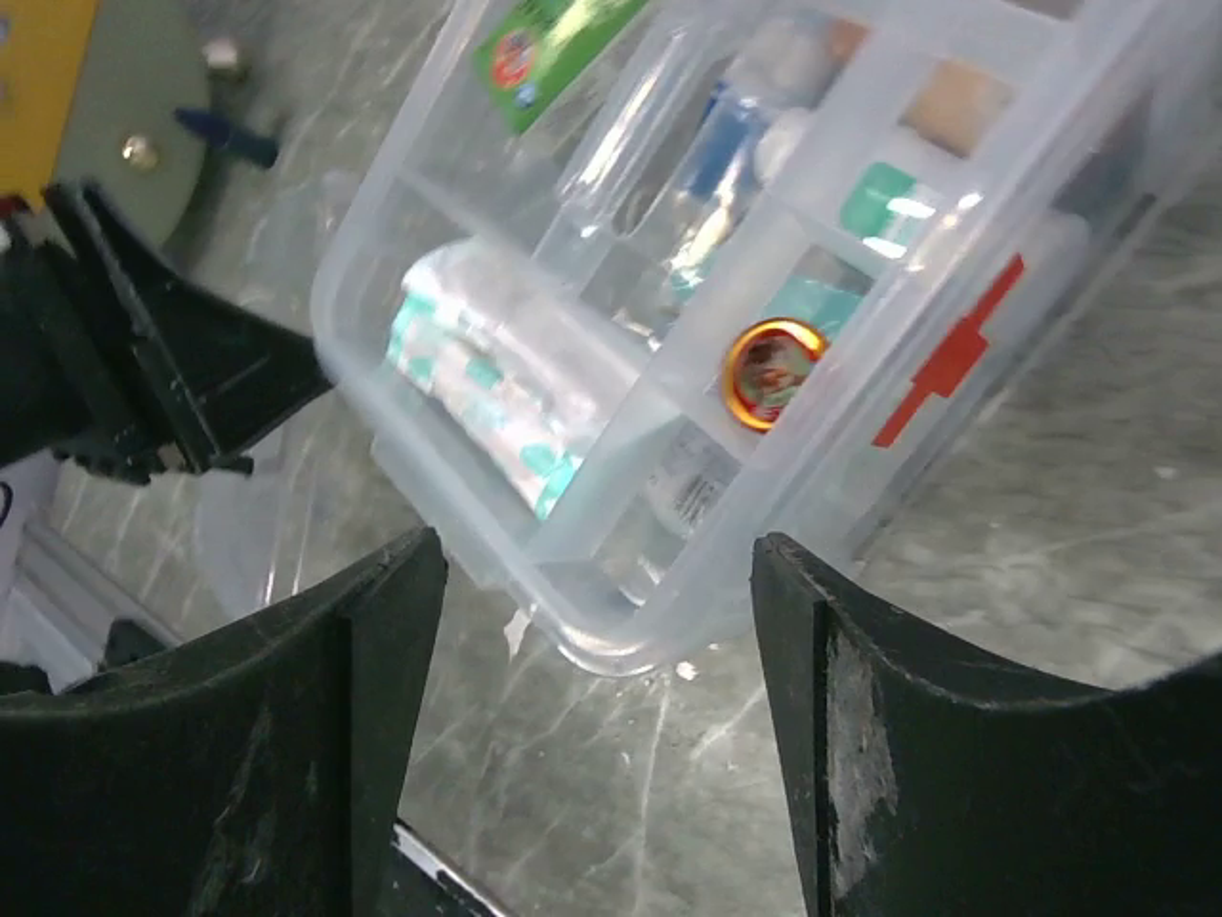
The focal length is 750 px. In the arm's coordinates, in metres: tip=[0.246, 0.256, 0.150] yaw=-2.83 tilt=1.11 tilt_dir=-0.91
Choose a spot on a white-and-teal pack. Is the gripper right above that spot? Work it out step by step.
White-and-teal pack: at (501, 367)
Spot straight below the gripper: (835, 541)
Gap right in the picture: about -0.043 m
Gap up in the picture: about 0.043 m
Picture right, in the arm's axes = (cos(yaw), sin(yaw)) = (cos(-2.83), sin(-2.83)) = (-0.952, -0.307)
Picture up, in the arm's axes = (-sin(yaw), cos(yaw)) = (0.307, -0.952)
Move = gap right * picture right + gap up * picture up = -0.043 * (-0.952, -0.307) + 0.043 * (0.307, -0.952) = (0.054, -0.028) m
Target = tip + move = (0.246, 0.256) + (0.054, -0.028) = (0.300, 0.228) m
Length of the move = sqrt(0.054^2 + (-0.028)^2) = 0.061 m
Lined up (within 0.02 m)? 0.061 >= 0.02, so no
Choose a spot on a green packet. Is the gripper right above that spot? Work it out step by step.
Green packet: at (554, 35)
Spot straight below the gripper: (835, 541)
Gap right in the picture: about -0.029 m
Gap up in the picture: about 0.130 m
Picture right, in the arm's axes = (cos(yaw), sin(yaw)) = (cos(-2.83), sin(-2.83)) = (-0.952, -0.307)
Picture up, in the arm's axes = (-sin(yaw), cos(yaw)) = (0.307, -0.952)
Move = gap right * picture right + gap up * picture up = -0.029 * (-0.952, -0.307) + 0.130 * (0.307, -0.952) = (0.068, -0.115) m
Target = tip + move = (0.246, 0.256) + (0.068, -0.115) = (0.314, 0.141) m
Length of the move = sqrt(0.068^2 + (-0.115)^2) = 0.134 m
Lined up (within 0.02 m)? 0.134 >= 0.02, so no
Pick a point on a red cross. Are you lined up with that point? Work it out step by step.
Red cross: at (949, 363)
Spot straight below the gripper: (835, 541)
Gap right in the picture: about 0.049 m
Gap up in the picture: about 0.047 m
Picture right, in the arm's axes = (cos(yaw), sin(yaw)) = (cos(-2.83), sin(-2.83)) = (-0.952, -0.307)
Picture up, in the arm's axes = (-sin(yaw), cos(yaw)) = (0.307, -0.952)
Move = gap right * picture right + gap up * picture up = 0.049 * (-0.952, -0.307) + 0.047 * (0.307, -0.952) = (-0.032, -0.060) m
Target = tip + move = (0.246, 0.256) + (-0.032, -0.060) = (0.214, 0.196) m
Length of the move = sqrt((-0.032)^2 + (-0.060)^2) = 0.068 m
Lined up (within 0.02 m)? 0.068 >= 0.02, so no
